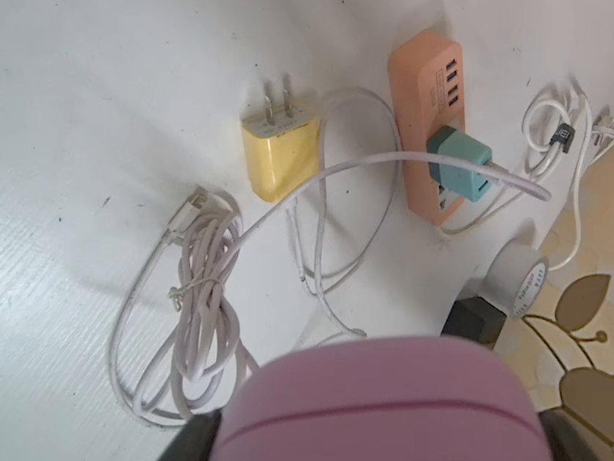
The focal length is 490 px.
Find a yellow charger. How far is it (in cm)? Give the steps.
Pixel: (280, 134)
Edges: (245, 147), (318, 137)
Size in the image = sqrt((318 - 245)**2 + (147 - 137)**2) = 74 px
Actual size ~ 4.3 cm
Distance = focal length * actual size / size in the image = 490 * 4.3 / 74 = 28.5 cm
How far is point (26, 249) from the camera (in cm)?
22.6
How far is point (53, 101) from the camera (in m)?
0.21
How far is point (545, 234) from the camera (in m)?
0.77
